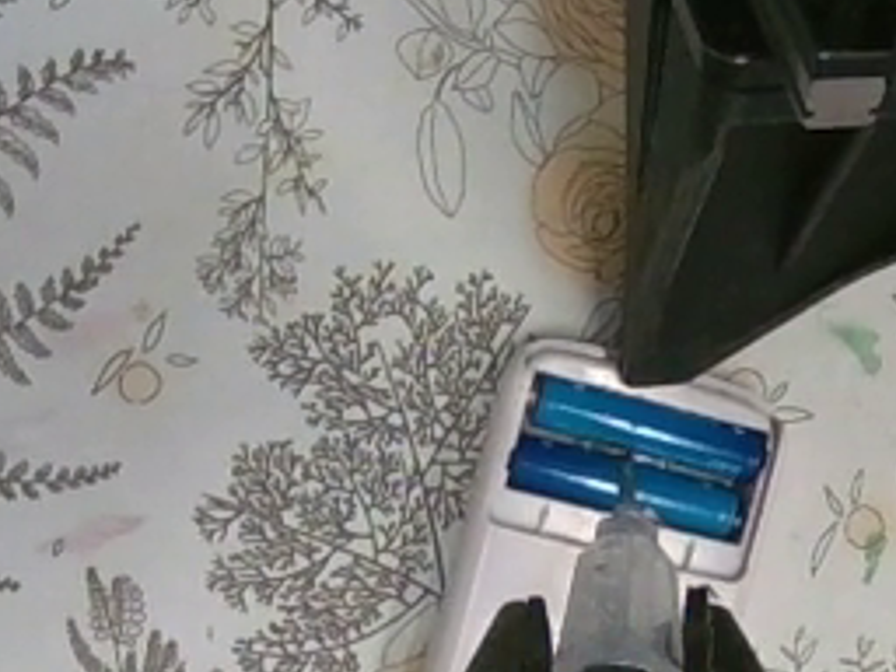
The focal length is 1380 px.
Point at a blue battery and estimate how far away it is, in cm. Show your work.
Position in the image: (586, 477)
Edges: (513, 459), (744, 518)
Apparent size = √((744 - 513)² + (518 - 459)²) = 238 px
Physical size ≈ 4.5 cm
Depth = focal length · physical size / apparent size = 1380 · 4.5 / 238 = 26.1 cm
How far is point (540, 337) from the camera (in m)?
0.258
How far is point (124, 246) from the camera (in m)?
0.243
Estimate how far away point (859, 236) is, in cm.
21.9
